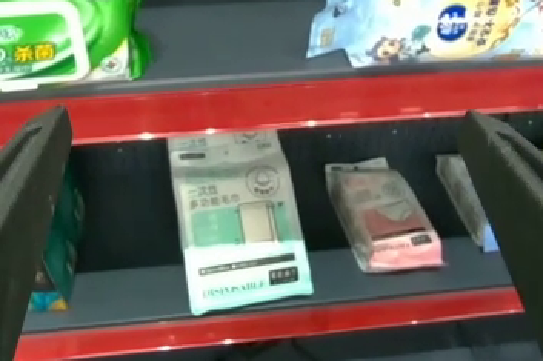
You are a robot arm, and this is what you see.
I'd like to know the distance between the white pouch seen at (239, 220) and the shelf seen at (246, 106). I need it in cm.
~31.0 cm

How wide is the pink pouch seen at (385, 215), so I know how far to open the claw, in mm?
~123 mm

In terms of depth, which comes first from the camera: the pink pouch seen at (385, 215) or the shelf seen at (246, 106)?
the shelf

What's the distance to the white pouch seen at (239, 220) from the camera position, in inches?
~27.9 in

